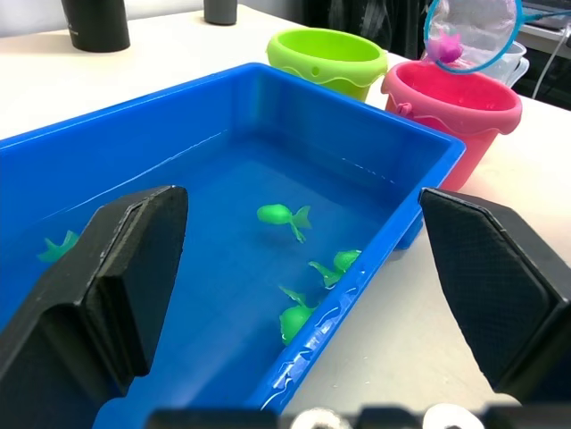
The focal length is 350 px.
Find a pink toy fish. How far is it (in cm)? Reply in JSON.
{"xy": [444, 49], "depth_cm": 32.4}
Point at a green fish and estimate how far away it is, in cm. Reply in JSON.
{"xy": [274, 214], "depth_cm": 25.0}
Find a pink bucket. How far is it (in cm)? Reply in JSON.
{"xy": [465, 116], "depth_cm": 26.6}
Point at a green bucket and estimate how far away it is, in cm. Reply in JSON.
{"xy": [359, 67], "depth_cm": 31.8}
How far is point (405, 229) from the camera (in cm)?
17.5
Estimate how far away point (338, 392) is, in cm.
17.7
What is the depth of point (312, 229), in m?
0.257
